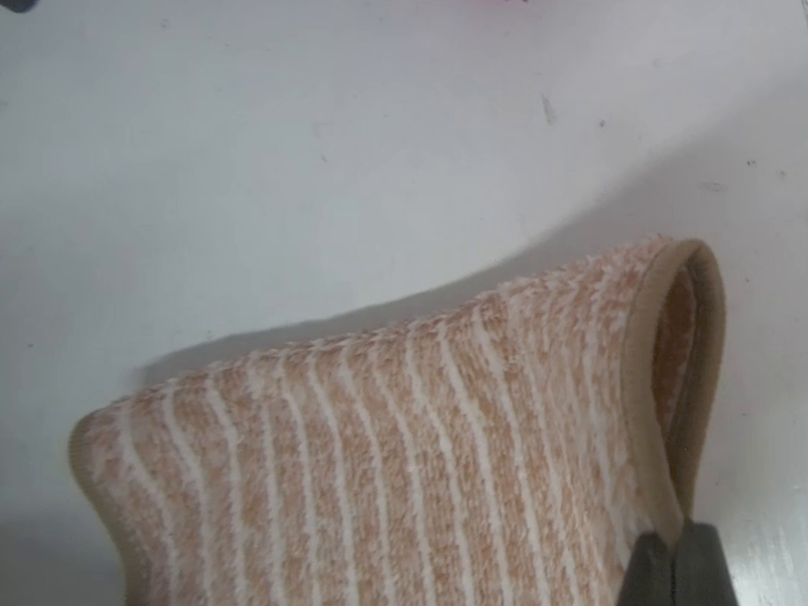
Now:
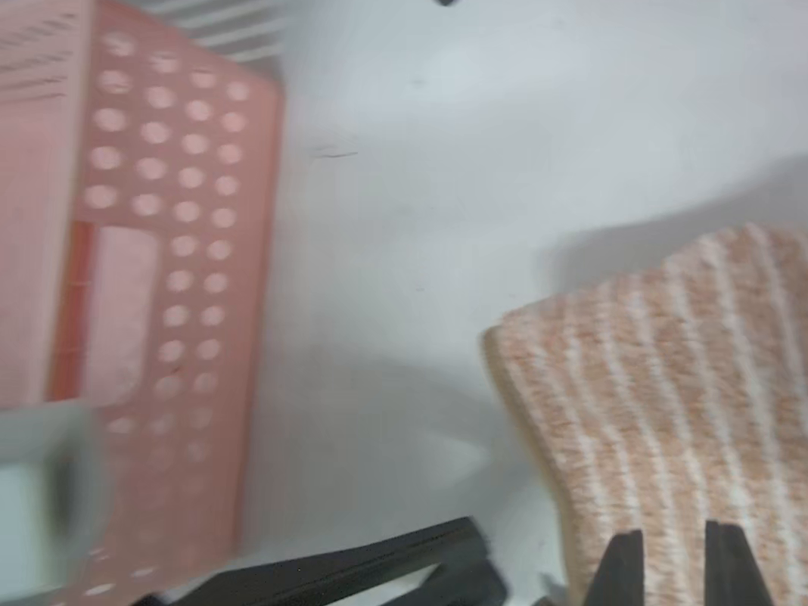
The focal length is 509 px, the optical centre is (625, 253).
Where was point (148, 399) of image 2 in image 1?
out of view
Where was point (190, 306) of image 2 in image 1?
out of view
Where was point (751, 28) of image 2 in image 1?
[360, 13]
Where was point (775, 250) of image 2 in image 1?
moved
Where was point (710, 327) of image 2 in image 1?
moved
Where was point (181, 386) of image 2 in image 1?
out of view
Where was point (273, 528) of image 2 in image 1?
out of view
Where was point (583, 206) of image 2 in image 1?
[215, 217]
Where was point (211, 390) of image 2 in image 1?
out of view
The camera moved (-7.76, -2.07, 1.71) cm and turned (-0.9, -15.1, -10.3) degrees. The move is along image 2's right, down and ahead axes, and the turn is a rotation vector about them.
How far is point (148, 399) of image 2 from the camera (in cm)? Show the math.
In image 1: out of view, so can't triangulate
Estimated depth ≈ 20.6 cm
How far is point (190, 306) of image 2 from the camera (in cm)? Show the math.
In image 1: out of view, so can't triangulate
Estimated depth ≈ 22.2 cm
